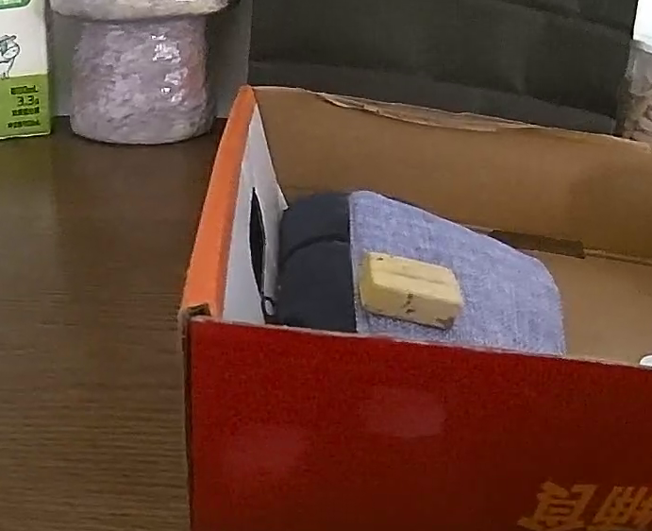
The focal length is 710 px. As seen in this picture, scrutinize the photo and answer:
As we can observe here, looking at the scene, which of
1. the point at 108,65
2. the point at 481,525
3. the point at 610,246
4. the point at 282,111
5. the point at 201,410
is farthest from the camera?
the point at 108,65

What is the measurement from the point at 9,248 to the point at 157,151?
16.7 centimetres

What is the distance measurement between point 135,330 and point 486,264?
142 millimetres

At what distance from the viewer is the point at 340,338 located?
14.2 cm

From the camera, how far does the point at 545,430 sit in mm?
155

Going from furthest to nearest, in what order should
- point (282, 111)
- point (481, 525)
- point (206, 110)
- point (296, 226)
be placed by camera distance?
point (206, 110) > point (282, 111) > point (296, 226) > point (481, 525)

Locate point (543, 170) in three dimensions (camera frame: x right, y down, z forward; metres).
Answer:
(0.117, -0.054, 0.366)

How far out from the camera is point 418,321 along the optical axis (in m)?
0.228

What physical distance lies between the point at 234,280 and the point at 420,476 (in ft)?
0.224

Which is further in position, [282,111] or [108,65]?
[108,65]

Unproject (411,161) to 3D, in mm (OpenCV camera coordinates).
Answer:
(45, -55, 363)

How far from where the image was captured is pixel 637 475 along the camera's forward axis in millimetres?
163

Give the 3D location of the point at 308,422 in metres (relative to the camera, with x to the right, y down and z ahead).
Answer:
(-0.004, 0.035, 0.153)

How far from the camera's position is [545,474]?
0.162m

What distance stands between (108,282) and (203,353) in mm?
175

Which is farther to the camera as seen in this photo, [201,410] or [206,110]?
[206,110]

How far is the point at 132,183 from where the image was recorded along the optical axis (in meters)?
0.415

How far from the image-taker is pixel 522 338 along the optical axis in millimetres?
255

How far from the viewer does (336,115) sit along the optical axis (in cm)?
35.2

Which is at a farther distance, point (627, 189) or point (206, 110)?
point (206, 110)

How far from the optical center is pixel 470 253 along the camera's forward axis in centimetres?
28.0

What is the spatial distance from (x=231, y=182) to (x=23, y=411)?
10.4cm

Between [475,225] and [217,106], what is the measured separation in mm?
238
